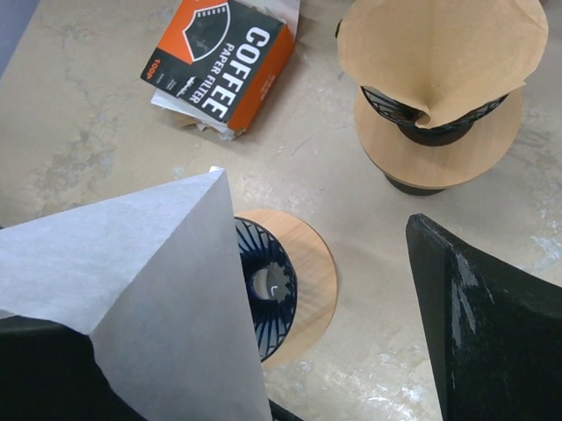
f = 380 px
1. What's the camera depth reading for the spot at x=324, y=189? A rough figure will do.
0.44 meters
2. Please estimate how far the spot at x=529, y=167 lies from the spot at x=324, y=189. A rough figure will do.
0.22 meters
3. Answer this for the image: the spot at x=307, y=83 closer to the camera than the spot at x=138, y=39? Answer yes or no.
Yes
